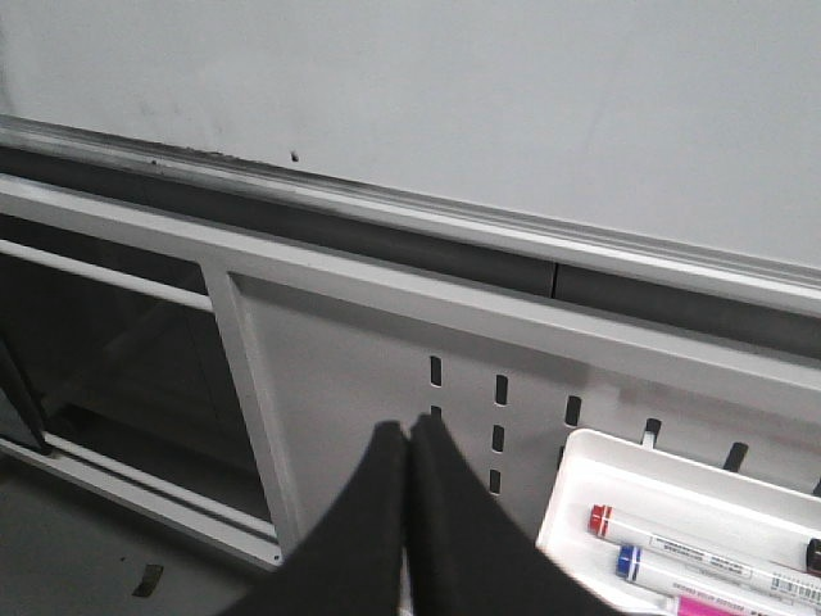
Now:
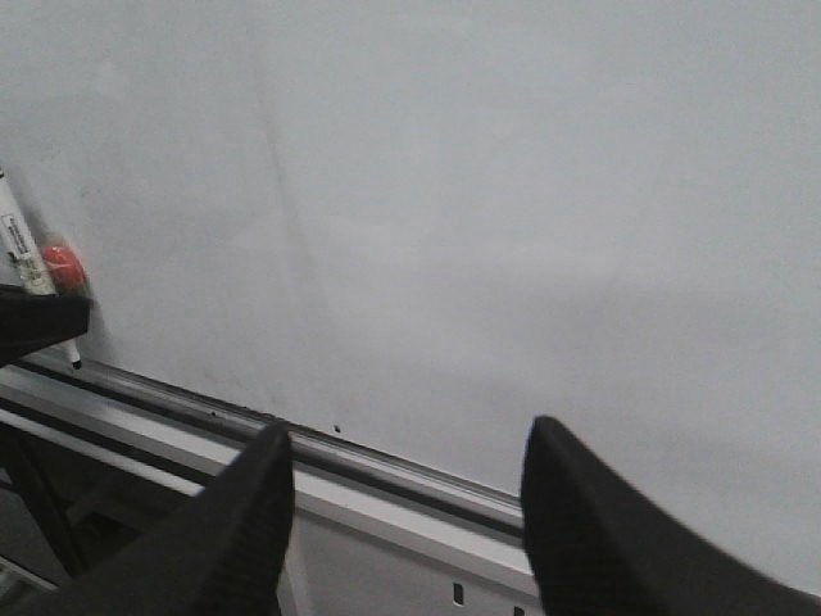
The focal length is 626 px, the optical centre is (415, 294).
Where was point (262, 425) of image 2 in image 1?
[209, 168]
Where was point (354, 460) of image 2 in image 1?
[315, 197]
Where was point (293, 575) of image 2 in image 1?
[258, 376]
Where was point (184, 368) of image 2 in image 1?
[115, 105]
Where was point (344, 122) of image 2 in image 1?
out of view
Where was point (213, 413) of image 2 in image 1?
[153, 162]
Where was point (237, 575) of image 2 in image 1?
on the gripper
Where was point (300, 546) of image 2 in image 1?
[264, 336]
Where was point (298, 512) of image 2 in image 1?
[258, 290]
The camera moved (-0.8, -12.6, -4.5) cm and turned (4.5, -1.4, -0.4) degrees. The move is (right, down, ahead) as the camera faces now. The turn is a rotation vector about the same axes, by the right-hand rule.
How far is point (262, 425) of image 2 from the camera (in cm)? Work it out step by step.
Match in image 1: (209, 168)
Lens distortion: small
With the camera's turn undone = (209, 168) rotated by (-4.5, 1.4, 0.4) degrees = (229, 218)
Shift in y = 218 − 425 = -207 px
Pixels from centre = 218 − 294 = -76 px
Depth = (focal length × move down − pixels from centre × move ahead) / shift = (626 × (-12.6) − (-76) × (-4.5)) / (-207) = (-7887.6 − 342) / (-207) = -8229.6 / (-207) = 39.8 cm
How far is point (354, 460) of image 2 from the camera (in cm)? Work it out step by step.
Match in image 1: (315, 197)
Lens distortion: small
With the camera's turn undone = (315, 197) rotated by (-4.5, 1.4, 0.4) degrees = (332, 246)
Shift in y = 246 − 460 = -214 px
Pixels from centre = 246 − 294 = -48 px
Depth = (focal length × move down − pixels from centre × move ahead) / shift = (626 × (-12.6) − (-48) × (-4.5)) / (-214) = (-7887.6 − 216) / (-214) = -8103.6 / (-214) = 37.9 cm
